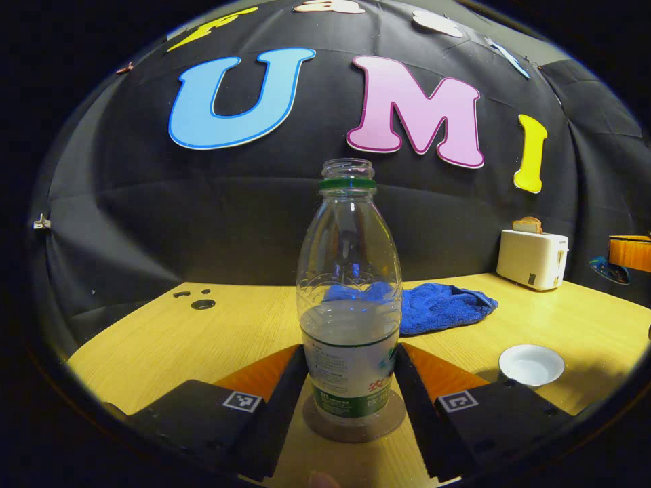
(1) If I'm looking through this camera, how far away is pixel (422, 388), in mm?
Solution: 70 millimetres
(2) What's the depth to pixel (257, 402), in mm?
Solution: 63 millimetres
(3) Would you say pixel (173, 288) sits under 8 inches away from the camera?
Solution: no
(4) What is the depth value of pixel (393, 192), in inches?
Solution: 16.6 inches
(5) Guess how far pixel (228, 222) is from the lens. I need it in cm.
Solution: 42.2 centimetres
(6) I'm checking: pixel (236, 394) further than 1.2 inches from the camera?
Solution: yes
